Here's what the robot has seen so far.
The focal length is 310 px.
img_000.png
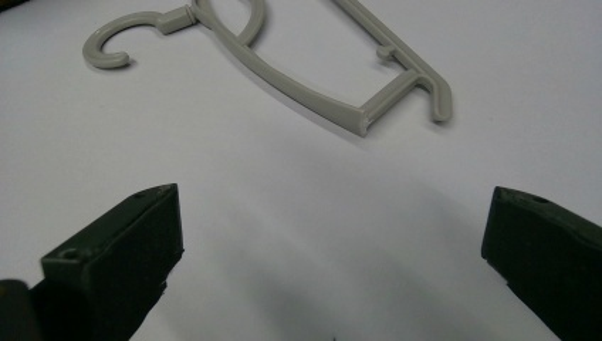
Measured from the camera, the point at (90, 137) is 7.1 inches away.
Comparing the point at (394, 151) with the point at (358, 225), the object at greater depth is the point at (394, 151).
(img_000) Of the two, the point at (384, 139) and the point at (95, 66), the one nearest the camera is the point at (384, 139).
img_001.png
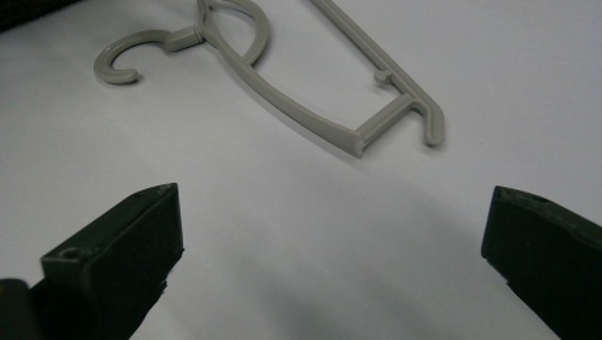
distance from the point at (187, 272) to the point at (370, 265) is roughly 3.2 inches
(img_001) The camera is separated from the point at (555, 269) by 2.7 inches.
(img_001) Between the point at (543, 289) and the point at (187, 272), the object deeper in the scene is the point at (187, 272).
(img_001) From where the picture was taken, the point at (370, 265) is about 5.3 inches away.
